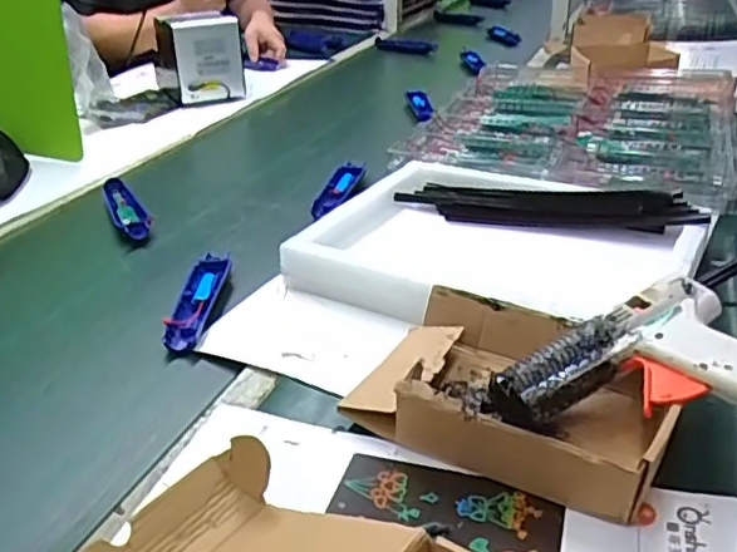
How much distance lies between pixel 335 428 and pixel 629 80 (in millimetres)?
888

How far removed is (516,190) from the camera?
0.794 meters

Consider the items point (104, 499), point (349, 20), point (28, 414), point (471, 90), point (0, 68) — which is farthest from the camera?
point (349, 20)

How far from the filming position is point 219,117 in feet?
4.099

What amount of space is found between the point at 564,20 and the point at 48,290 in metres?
1.295

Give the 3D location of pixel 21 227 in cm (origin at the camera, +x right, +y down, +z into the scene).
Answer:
(-40.2, -5.6, 85.1)

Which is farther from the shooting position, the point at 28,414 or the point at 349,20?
the point at 349,20

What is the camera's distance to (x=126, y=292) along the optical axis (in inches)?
28.12

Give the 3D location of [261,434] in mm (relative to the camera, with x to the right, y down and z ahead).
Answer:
(-77, 115, 533)

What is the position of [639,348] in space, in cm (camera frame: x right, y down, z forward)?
(18.5, 4.9, 50.2)

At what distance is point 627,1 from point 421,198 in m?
1.326

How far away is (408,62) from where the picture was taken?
157.3cm

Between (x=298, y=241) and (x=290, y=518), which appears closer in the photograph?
(x=290, y=518)

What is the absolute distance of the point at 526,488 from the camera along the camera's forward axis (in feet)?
1.546

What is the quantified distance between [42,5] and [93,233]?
297 mm

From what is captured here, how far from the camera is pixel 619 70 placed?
1194 mm

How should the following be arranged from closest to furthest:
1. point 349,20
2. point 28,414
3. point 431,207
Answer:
point 28,414 → point 431,207 → point 349,20

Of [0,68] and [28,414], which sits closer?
[28,414]

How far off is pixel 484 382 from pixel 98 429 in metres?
0.298

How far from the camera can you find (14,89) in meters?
0.971

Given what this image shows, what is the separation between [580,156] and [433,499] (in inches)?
22.77

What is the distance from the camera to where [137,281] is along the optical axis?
2.410ft

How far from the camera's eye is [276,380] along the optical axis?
589 millimetres
